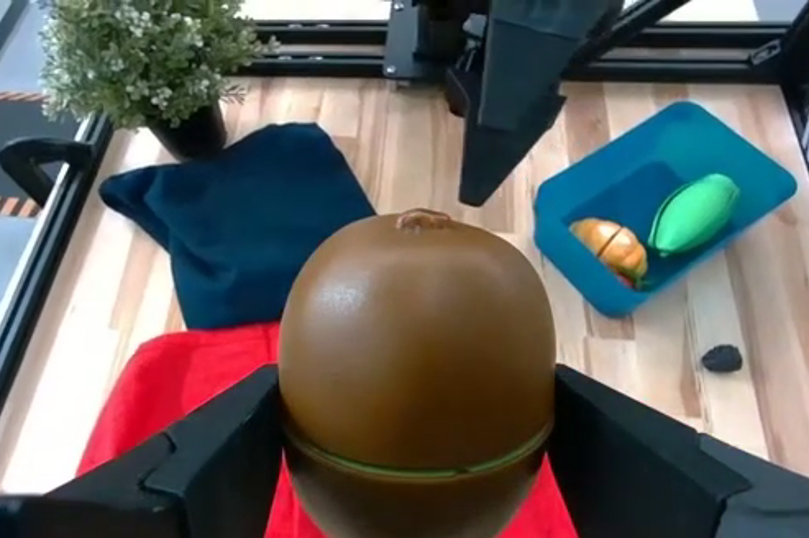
Where should a robot be, left or right of the red cloth located at [186, 366], to pull it away from the side edge of the picture it's nearest? Right
In a list sorted by decreasing x-coordinate, would an object exactly at the image centre come before or after the red cloth located at [186, 366]? Before
